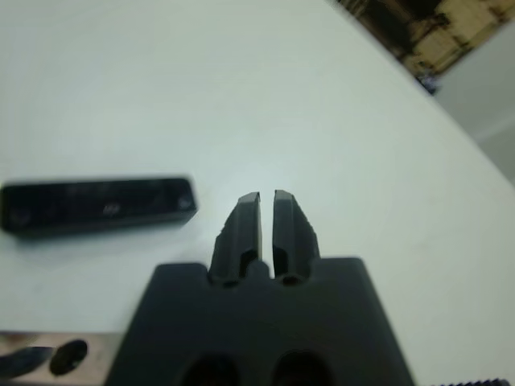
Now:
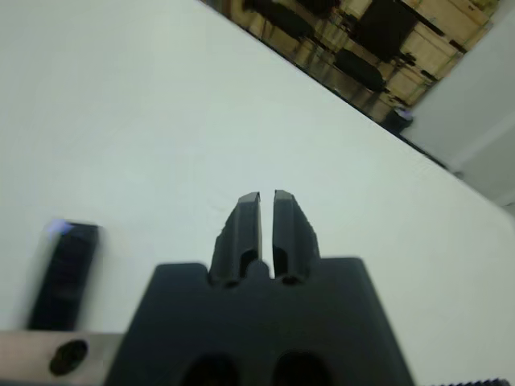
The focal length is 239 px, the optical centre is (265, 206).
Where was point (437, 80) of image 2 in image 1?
[468, 49]
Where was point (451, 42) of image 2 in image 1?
[489, 9]
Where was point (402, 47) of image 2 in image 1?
[437, 7]
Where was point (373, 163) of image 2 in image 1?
[388, 107]
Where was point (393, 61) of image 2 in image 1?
[423, 21]
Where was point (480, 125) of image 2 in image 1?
[502, 106]
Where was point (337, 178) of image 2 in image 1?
[348, 112]
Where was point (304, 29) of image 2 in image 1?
out of view
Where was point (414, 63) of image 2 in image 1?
[445, 27]
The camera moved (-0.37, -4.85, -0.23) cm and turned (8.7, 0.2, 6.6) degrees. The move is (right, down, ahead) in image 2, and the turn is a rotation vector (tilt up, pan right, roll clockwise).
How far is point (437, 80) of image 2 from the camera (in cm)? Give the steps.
Match in image 1: (468, 49)
Lens distortion: too large to triangulate
Depth ≈ 212.3 cm
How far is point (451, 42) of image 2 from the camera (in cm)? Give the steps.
Match in image 1: (489, 9)
Lens distortion: too large to triangulate
Depth ≈ 195.7 cm
